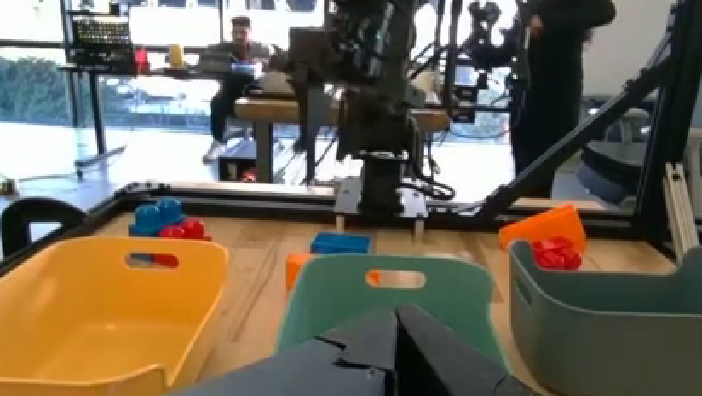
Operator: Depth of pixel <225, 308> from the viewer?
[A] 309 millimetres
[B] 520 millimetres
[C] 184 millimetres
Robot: B
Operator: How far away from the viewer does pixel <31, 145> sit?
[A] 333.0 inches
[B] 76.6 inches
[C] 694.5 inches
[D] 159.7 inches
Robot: D
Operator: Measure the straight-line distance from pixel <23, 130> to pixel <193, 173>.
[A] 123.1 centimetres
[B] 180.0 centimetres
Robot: B
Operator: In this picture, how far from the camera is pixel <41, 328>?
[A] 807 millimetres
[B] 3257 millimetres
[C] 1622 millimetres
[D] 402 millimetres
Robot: D
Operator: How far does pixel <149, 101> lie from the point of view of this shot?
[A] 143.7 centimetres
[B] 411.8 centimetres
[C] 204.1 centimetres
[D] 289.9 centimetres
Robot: B
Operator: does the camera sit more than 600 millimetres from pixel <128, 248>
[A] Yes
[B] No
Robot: B
